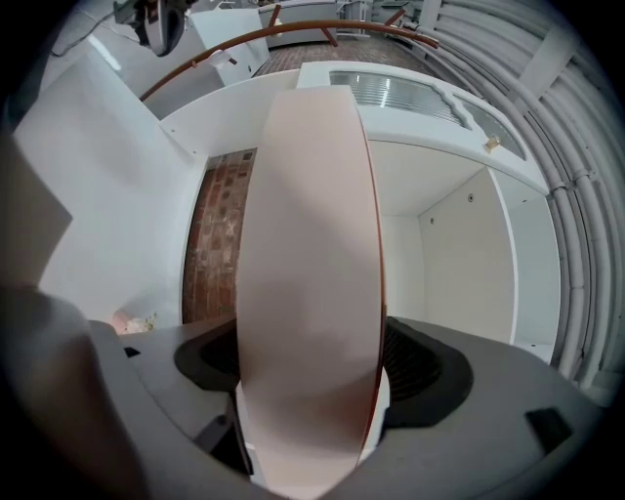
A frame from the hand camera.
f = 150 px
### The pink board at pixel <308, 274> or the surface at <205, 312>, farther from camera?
The surface at <205, 312>

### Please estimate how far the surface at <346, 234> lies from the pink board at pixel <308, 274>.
2.9 cm

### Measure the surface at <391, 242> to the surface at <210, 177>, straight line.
76.5 cm

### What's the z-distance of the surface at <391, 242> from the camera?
36.9 cm

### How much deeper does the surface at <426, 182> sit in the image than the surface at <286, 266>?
14.7 cm

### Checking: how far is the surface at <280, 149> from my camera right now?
8.6 cm

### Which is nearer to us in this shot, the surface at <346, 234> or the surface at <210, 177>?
The surface at <346, 234>

